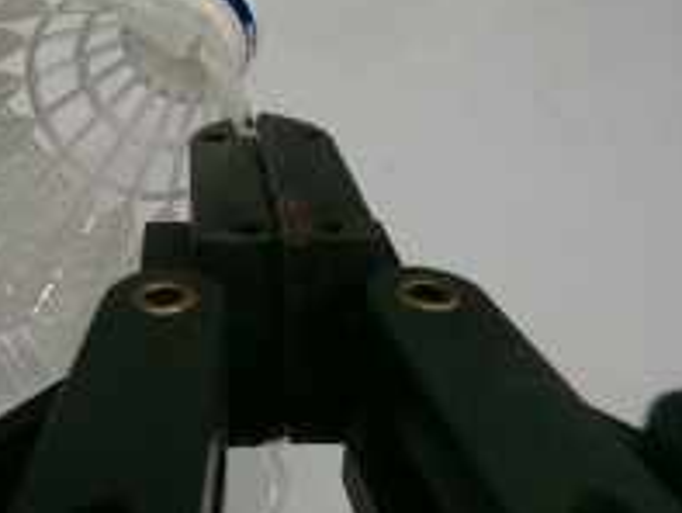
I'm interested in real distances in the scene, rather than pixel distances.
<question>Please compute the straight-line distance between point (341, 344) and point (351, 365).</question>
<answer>0.003 m</answer>
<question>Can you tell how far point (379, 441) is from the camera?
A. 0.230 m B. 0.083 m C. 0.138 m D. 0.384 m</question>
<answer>B.</answer>
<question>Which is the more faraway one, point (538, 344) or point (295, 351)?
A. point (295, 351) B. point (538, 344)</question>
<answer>B.</answer>
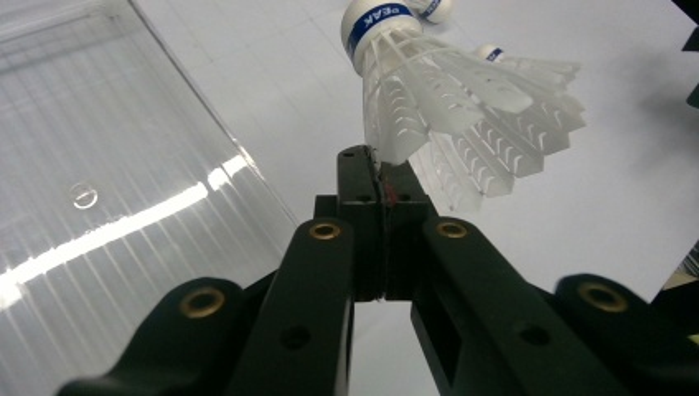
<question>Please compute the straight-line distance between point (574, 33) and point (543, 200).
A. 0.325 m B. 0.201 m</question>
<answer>B.</answer>
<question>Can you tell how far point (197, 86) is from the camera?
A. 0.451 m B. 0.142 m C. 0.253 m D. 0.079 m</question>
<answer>C.</answer>
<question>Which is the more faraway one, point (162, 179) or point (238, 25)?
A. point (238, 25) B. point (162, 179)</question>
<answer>A.</answer>
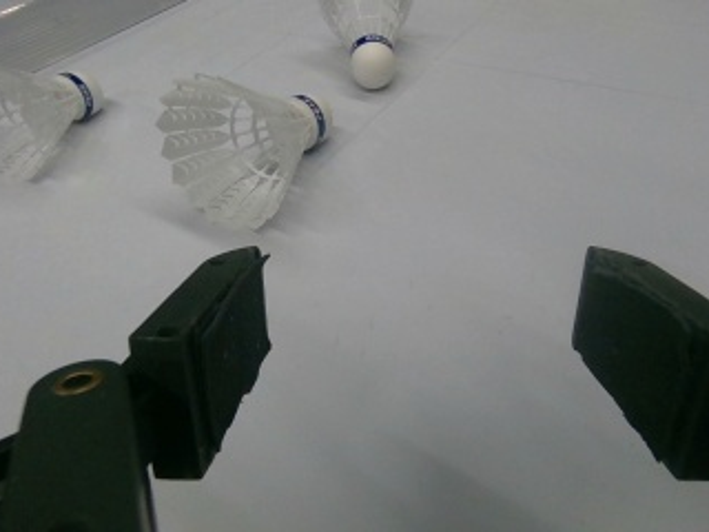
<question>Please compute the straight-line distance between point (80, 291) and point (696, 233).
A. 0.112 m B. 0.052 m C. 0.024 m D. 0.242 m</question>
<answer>D.</answer>
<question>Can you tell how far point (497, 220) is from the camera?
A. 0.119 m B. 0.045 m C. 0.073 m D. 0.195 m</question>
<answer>D.</answer>
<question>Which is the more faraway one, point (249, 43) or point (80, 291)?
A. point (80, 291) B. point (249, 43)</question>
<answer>B.</answer>
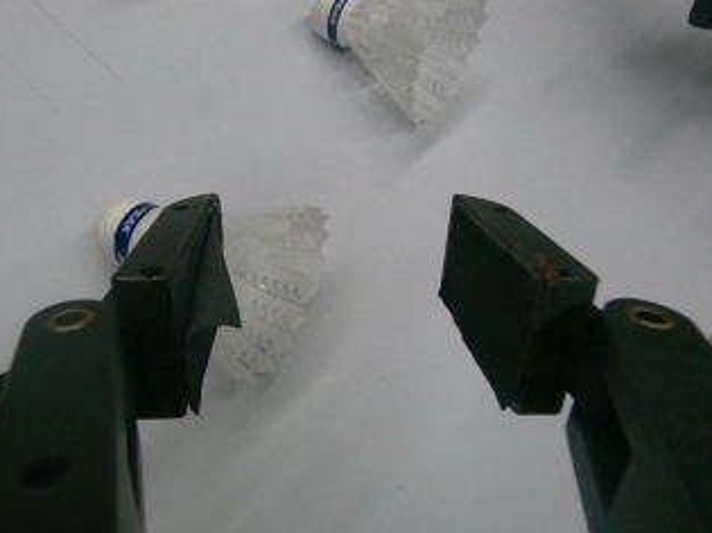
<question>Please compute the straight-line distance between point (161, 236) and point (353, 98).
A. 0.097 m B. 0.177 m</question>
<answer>B.</answer>
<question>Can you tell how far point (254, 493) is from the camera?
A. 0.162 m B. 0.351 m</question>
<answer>A.</answer>
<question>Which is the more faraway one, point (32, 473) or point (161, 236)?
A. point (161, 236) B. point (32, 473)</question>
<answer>A.</answer>
